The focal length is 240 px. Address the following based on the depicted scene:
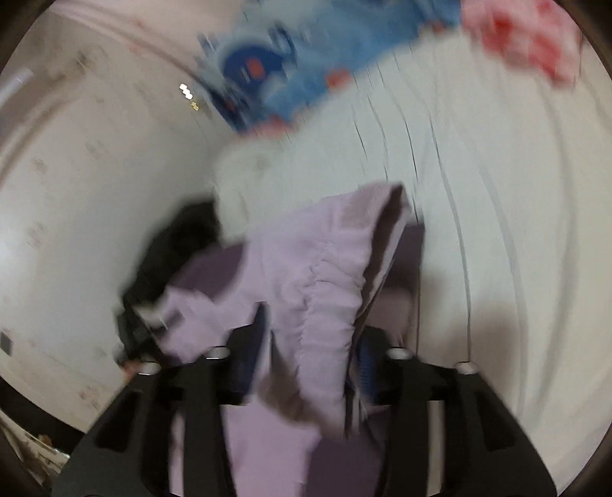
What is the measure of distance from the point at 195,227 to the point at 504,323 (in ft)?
2.75

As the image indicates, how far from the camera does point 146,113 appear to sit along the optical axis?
0.98m

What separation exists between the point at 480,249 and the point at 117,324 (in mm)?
647

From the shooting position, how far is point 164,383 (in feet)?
0.19

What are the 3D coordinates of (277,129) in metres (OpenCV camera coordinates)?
(-0.118, -0.497, 0.856)

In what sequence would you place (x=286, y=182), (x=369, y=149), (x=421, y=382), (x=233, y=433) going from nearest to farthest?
1. (x=421, y=382)
2. (x=233, y=433)
3. (x=369, y=149)
4. (x=286, y=182)

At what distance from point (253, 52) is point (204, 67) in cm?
22.4

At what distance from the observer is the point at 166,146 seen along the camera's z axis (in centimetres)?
106.9

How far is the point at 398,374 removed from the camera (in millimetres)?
64

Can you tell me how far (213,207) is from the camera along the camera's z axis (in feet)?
2.78

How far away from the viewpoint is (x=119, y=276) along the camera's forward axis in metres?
0.83

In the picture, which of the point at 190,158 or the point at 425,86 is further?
the point at 190,158

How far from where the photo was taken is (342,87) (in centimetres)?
63.6

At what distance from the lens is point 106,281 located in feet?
2.55

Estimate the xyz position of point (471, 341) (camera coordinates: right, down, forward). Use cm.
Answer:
(16.9, 9.1, 18.6)

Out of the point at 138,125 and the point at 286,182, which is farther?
the point at 138,125

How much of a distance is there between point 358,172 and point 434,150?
171 mm
